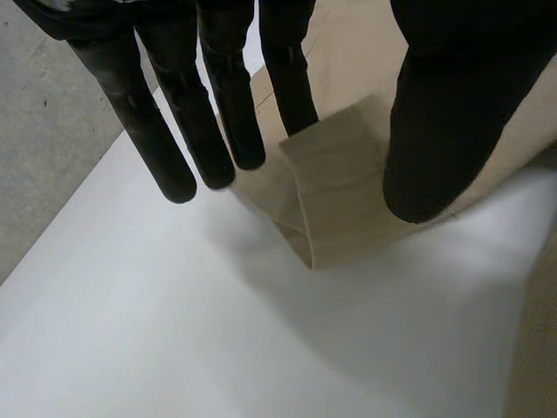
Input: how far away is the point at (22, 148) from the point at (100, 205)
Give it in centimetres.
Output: 14.7
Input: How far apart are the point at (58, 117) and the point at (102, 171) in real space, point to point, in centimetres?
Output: 9.4
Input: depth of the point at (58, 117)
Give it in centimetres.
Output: 48.5
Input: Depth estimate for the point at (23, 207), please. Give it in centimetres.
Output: 49.0
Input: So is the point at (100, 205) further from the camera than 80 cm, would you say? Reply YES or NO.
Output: NO
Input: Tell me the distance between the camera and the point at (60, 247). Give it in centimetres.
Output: 45.0
